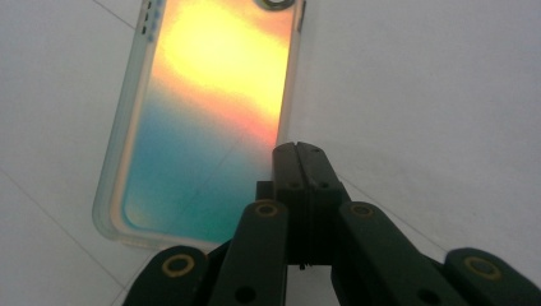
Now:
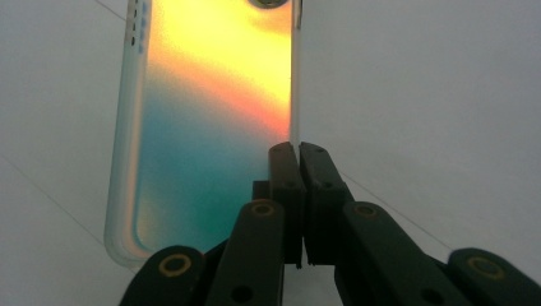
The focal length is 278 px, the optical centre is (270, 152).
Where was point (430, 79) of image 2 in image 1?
[418, 64]
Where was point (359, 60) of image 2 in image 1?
[342, 44]
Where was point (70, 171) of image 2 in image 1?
[42, 160]
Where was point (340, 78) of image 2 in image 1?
[321, 63]
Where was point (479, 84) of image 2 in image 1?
[471, 69]
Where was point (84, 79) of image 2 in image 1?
[59, 67]
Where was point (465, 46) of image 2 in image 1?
[456, 28]
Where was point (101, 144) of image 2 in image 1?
[74, 133]
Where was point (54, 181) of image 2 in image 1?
[25, 171]
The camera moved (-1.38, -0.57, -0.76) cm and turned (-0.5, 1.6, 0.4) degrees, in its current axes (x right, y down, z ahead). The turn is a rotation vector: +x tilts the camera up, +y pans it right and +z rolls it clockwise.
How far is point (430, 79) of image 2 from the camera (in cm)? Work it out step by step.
Same point in image 1: (418, 64)
Lens distortion: small
With the camera's turn undone = (418, 64) rotated by (0.5, -1.6, -0.4) degrees = (408, 62)
Disparity in x = 408 - 430 = -22 px
Pixels from centre = 408 - 270 = 138 px
Depth = (focal length * move right - pixels from centre * move ahead) / disparity = (278 * (-1.38) - 138 * (-0.76)) / (-22) = (-383.64 - (-104.88)) / (-22) = -278.76 / (-22) = 12.7 cm
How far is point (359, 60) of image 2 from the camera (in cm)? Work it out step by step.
Same point in image 1: (342, 44)
Lens distortion: small
With the camera's turn undone = (342, 44) rotated by (0.5, -1.6, -0.4) degrees = (333, 41)
Disparity in x = 333 - 359 = -26 px
Pixels from centre = 333 - 270 = 63 px
Depth = (focal length * move right - pixels from centre * move ahead) / disparity = (278 * (-1.38) - 63 * (-0.76)) / (-26) = (-383.64 - (-47.88)) / (-26) = -335.76 / (-26) = 12.9 cm
